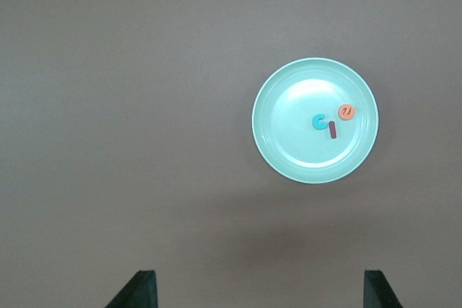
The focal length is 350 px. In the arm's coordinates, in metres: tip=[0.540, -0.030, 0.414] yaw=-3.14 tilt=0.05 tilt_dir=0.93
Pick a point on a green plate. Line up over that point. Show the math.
Green plate: pixel (289, 142)
Going straight down, the gripper lands at: (285, 150)
Error right in the picture ≈ 0.006 m
Error up in the picture ≈ 0.013 m
Picture right, in the arm's axes = (cos(yaw), sin(yaw)) = (cos(-3.14), sin(-3.14)) = (-1.000, -0.002)
Picture up, in the arm's axes = (-sin(yaw), cos(yaw)) = (0.002, -1.000)
Move = error right × picture right + error up × picture up = 0.006 × (-1.000, -0.002) + 0.013 × (0.002, -1.000) = (-0.006, -0.013) m
New position = tip + move = (0.540, -0.030) + (-0.006, -0.013) = (0.534, -0.043) m
Length of the move = √((-0.006)² + (-0.013)²) = 0.014 m
Lined up to begin with (within 0.02 m)? 0.014 < 0.02, so yes
